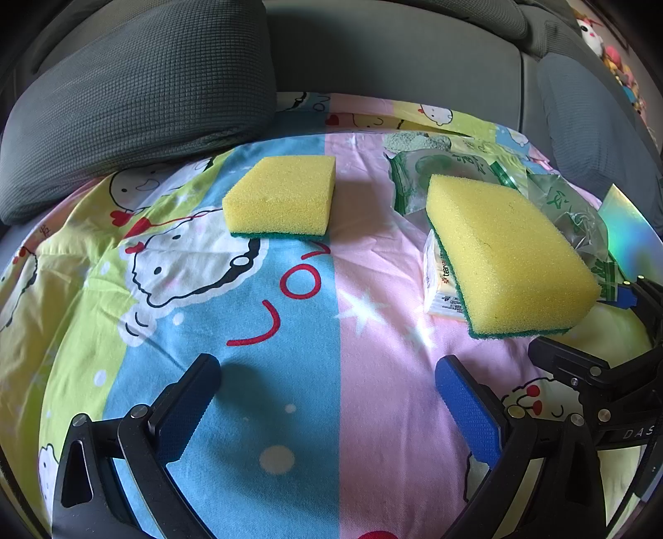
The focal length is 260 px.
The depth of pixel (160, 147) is ten inches.
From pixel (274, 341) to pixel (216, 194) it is six inches.
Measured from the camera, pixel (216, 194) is eight inches away.
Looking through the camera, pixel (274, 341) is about five inches away.
